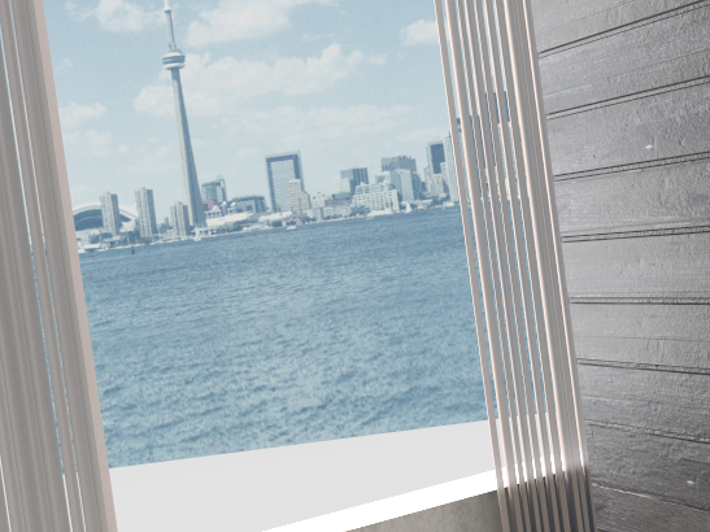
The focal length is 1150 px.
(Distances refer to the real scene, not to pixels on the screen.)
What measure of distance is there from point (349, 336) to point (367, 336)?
50cm

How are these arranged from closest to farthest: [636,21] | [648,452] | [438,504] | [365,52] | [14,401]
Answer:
1. [636,21]
2. [648,452]
3. [14,401]
4. [438,504]
5. [365,52]

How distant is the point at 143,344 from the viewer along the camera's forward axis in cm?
3219

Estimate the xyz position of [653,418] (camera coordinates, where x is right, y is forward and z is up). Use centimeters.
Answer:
(56, 215, -29)

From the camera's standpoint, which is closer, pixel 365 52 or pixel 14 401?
pixel 14 401

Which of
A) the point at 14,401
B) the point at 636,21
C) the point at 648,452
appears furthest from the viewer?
the point at 14,401

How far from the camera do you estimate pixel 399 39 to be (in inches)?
1232

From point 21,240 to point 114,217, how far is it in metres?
30.4

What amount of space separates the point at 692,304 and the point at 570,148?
0.43 meters

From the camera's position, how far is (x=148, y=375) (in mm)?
32240

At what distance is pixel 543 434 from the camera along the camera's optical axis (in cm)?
286

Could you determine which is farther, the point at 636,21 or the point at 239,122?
the point at 239,122

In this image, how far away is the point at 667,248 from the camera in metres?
2.05

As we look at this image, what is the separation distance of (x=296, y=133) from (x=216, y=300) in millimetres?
5111

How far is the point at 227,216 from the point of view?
1255 inches

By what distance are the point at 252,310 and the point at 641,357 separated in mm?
29999

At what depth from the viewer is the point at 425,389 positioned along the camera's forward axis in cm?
3170

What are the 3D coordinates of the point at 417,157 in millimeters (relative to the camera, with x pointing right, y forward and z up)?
(1709, 31423, 2968)

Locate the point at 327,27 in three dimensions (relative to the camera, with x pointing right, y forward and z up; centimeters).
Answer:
(-74, 3142, 650)

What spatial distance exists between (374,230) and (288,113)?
156 inches

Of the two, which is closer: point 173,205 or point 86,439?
point 86,439

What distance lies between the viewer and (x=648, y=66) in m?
2.03

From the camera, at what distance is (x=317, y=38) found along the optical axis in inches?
1239
